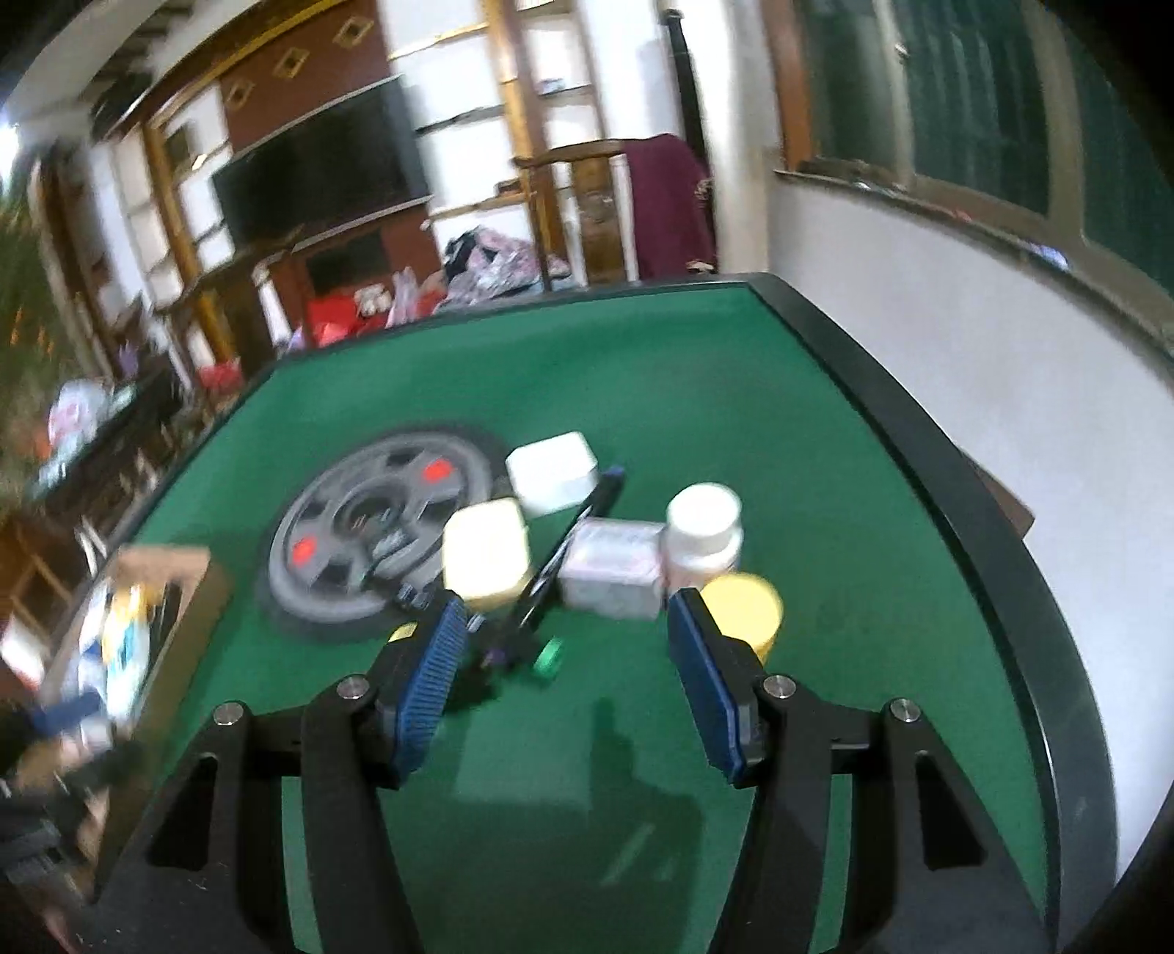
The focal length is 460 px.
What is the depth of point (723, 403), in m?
0.362
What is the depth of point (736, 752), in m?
0.064
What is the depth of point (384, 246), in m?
1.970
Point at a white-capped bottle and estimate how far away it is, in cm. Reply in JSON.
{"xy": [701, 532], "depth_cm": 18.9}
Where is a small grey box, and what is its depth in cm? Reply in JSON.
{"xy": [613, 569], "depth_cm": 21.2}
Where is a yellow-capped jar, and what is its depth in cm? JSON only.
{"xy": [742, 606], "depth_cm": 18.3}
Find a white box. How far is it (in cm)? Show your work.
Position in the image: (555, 473)
Opposite edges: (512, 487), (596, 462)
Span in pixels = √((596 - 512)² + (487 - 462)²) = 88 px
Real span ≈ 5.7 cm
Depth = focal length × real span / span in pixels = 460 × 5.7 / 88 = 29.8 cm
